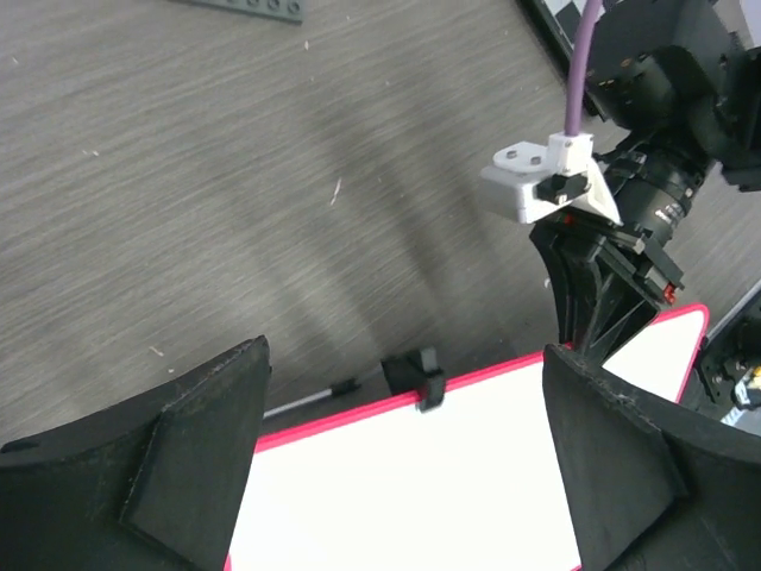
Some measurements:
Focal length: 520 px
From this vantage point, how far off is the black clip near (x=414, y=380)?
Looking through the camera, the black clip near (x=414, y=380) is about 319mm away.

